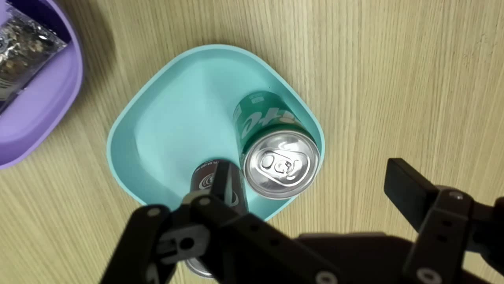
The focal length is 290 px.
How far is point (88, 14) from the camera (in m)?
0.24
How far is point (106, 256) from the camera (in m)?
0.35
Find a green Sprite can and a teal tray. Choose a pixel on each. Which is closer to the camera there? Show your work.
Green Sprite can: at (277, 146), depth ≈ 19.2 cm
Teal tray: at (172, 132), depth ≈ 29.1 cm
Compare the depths: 19.2 < 29.1
Answer: green Sprite can
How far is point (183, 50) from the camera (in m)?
0.26
